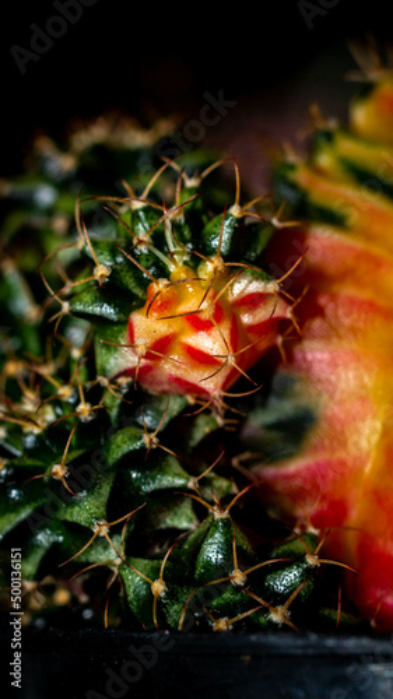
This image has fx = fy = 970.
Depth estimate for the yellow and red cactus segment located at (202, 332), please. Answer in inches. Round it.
3in.

